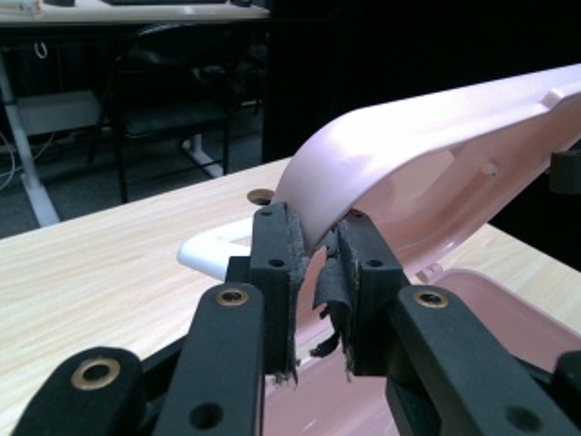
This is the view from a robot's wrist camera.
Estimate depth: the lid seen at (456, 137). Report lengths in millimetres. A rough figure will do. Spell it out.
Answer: one hundred fourteen millimetres
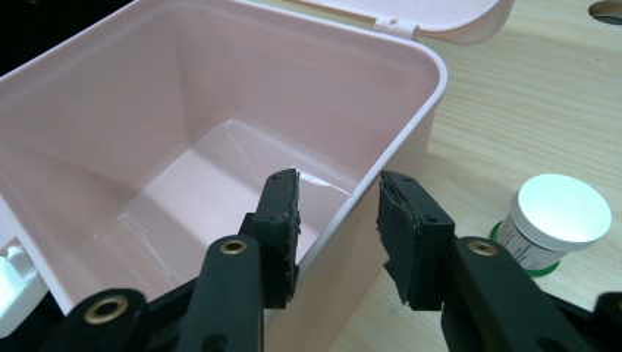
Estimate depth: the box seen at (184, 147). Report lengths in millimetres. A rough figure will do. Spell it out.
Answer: two hundred ninety-seven millimetres
